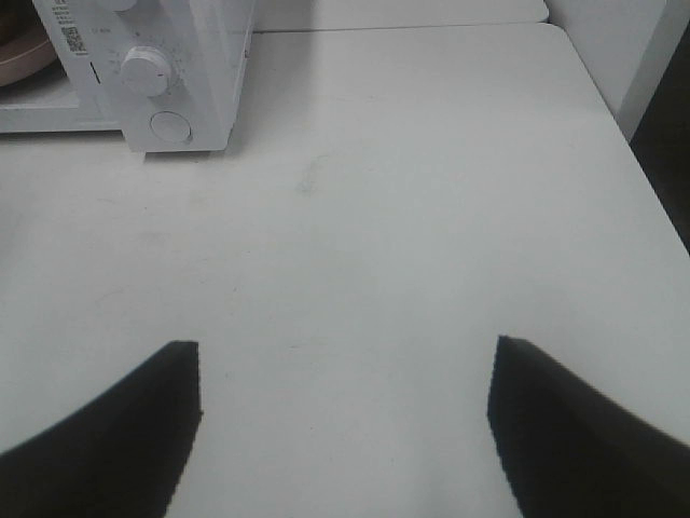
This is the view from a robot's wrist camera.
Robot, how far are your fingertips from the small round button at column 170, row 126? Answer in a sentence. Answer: The small round button at column 170, row 126 is located 427 millimeters from the end effector's fingertips.
